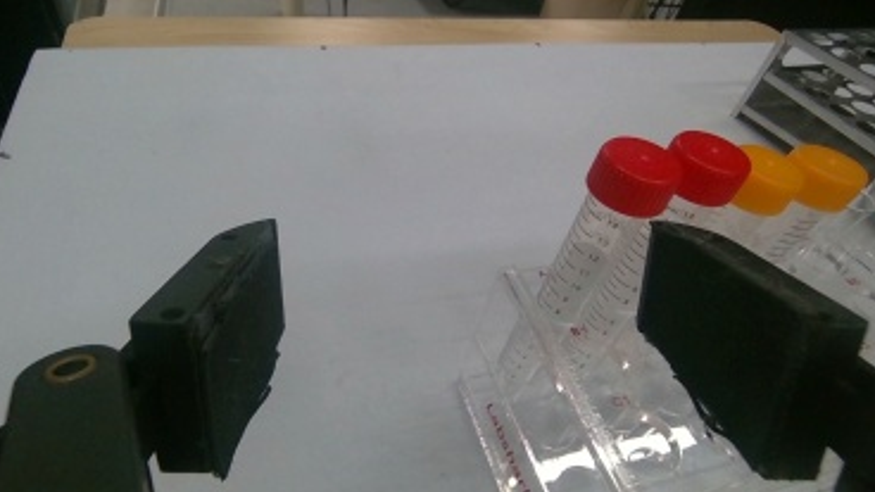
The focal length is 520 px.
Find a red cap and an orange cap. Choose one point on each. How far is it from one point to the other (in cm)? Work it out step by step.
Red cap: pixel (633, 174), depth ≈ 12.3 cm
Orange cap: pixel (773, 181), depth ≈ 14.1 cm
Gap across the image ≈ 4.7 cm
Depth gap = 14.1 - 12.3 = 1.8 cm
Distance = √(gap across the image² + depth gap²) = √(4.7² + 1.8²) = 5.0 cm
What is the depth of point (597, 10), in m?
1.900
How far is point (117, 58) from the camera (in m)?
0.365
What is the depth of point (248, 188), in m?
0.288
